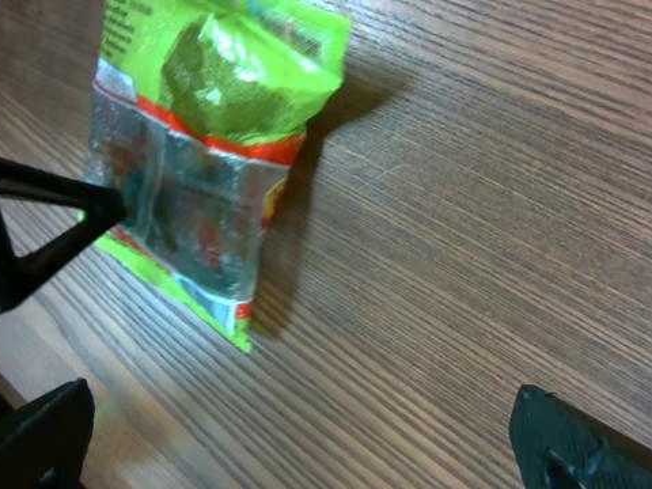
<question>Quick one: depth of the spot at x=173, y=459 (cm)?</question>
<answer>Approximately 27.0 centimeters.</answer>
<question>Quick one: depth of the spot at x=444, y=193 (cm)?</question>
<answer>Approximately 18.2 centimeters.</answer>
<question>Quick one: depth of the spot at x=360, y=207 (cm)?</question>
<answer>Approximately 19.7 centimeters.</answer>
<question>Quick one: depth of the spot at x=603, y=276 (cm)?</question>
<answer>Approximately 16.3 centimeters.</answer>
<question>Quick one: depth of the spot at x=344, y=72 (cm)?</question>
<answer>Approximately 19.1 centimeters.</answer>
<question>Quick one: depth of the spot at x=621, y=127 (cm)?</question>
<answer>Approximately 15.5 centimeters.</answer>
